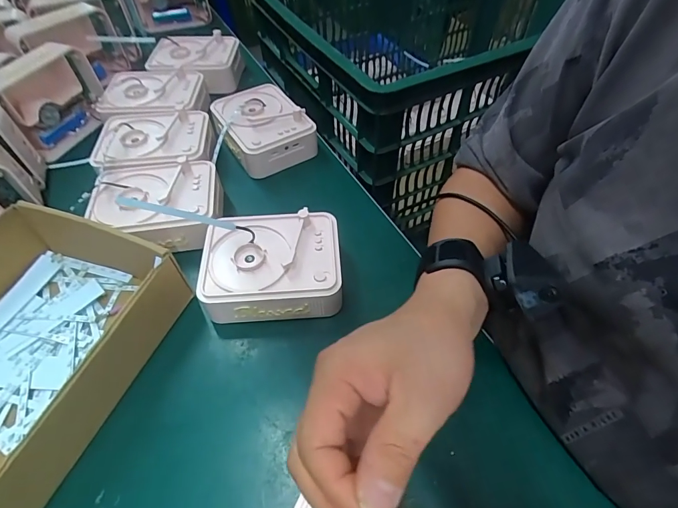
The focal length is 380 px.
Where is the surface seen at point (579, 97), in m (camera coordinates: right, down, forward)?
(0.156, -0.101, 0.245)

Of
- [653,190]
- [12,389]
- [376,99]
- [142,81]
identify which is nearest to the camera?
[653,190]

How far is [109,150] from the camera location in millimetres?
417

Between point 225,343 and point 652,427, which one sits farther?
point 225,343

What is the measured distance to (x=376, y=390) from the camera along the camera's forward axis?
0.626 ft

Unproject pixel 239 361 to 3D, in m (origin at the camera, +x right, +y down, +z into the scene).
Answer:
(-0.087, 0.094, 0.330)

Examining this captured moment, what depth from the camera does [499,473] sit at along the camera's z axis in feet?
0.982

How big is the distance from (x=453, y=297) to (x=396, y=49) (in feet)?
2.838

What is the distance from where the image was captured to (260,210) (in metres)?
0.460

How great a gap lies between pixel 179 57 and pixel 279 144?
0.845ft

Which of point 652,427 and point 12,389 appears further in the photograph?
point 12,389

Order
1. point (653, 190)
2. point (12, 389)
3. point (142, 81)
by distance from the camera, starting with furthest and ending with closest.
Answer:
point (142, 81), point (12, 389), point (653, 190)

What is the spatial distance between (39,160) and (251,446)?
0.417 m

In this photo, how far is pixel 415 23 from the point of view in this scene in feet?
2.947

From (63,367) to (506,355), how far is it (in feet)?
1.229

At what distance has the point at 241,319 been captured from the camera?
1.131 feet

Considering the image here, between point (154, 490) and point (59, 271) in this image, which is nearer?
point (154, 490)

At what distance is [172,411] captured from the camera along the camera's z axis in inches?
12.00

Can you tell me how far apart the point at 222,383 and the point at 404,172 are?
1.349 ft

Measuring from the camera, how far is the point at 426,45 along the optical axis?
961mm

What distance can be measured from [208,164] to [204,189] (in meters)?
0.037

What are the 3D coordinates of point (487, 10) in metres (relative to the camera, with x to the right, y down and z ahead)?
(0.376, -0.616, 0.955)

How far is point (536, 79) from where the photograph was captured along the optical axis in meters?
0.278
